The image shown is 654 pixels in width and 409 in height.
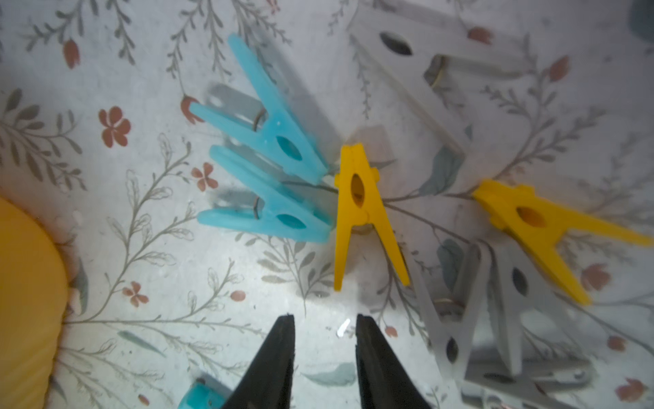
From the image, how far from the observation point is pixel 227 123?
0.09 meters

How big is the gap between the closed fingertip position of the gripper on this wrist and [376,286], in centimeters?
2.9

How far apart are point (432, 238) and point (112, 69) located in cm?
15.1

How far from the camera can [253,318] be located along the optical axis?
11.6 centimetres

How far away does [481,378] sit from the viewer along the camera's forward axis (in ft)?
0.32

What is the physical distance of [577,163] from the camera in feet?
0.27

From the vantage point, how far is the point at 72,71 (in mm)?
99

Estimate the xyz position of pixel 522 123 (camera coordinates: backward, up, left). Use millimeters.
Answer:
(-83, 26, -72)

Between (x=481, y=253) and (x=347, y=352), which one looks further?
(x=347, y=352)

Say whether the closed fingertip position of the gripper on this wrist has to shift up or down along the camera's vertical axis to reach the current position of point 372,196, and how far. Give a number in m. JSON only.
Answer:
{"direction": "up", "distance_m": 0.052}

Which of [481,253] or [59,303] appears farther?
[59,303]

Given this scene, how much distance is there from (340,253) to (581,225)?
83 mm

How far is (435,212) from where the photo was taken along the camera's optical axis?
94mm

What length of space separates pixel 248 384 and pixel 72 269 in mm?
132

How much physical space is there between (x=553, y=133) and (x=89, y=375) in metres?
0.26

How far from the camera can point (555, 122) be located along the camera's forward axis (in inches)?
3.21

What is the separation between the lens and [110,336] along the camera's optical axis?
0.13m

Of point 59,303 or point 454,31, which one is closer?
point 454,31

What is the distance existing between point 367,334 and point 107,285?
138 millimetres

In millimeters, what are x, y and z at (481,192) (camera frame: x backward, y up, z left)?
(-85, 3, -58)

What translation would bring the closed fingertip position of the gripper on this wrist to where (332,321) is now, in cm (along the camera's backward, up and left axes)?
(-1.6, -0.4, -0.4)

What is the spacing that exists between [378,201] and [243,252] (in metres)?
0.07

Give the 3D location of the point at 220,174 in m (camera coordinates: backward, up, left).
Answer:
(-0.101, 0.011, 0.046)

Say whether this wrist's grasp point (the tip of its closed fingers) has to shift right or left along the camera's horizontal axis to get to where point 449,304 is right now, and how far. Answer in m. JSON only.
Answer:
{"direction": "right", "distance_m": 0.052}

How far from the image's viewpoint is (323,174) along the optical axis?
8.6 cm
